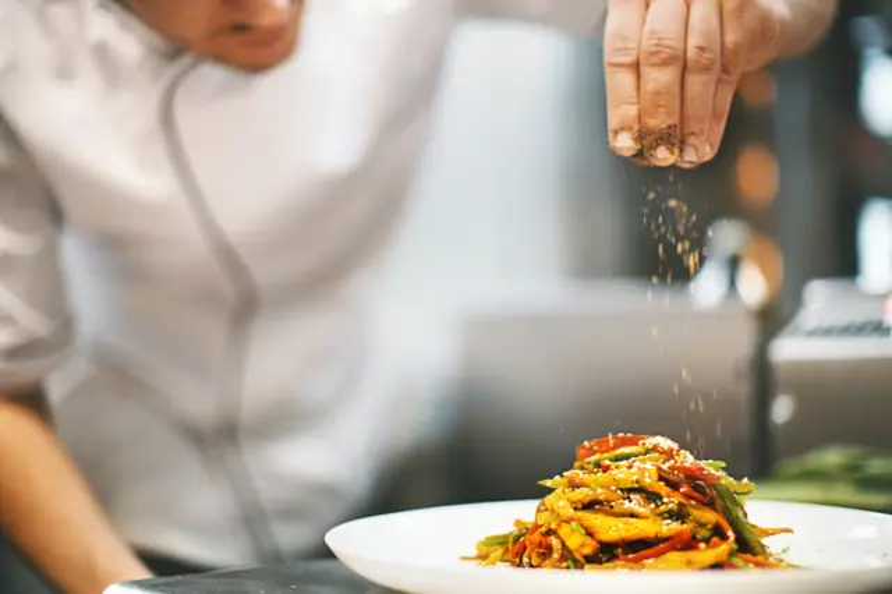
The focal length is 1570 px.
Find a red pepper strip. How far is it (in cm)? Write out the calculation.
Pixel: (658, 548)
Opposite edges: (616, 561), (690, 537)
Apparent span = √((690 - 616)² + (561 - 537)²) = 78 px
Physical span ≈ 3.4 cm
Distance from the camera = focal length · physical span / apparent span = 1570 · 3.4 / 78 = 68.4 cm
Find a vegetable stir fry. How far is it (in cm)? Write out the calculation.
Pixel: (637, 513)
Opposite edges: (478, 544), (788, 530)
Apparent span = √((788 - 478)² + (544 - 530)²) = 310 px
Physical span ≈ 14.0 cm
Distance from the camera = focal length · physical span / apparent span = 1570 · 14.0 / 310 = 70.9 cm
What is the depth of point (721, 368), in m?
1.033
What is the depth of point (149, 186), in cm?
102.7
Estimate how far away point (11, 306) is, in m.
0.973
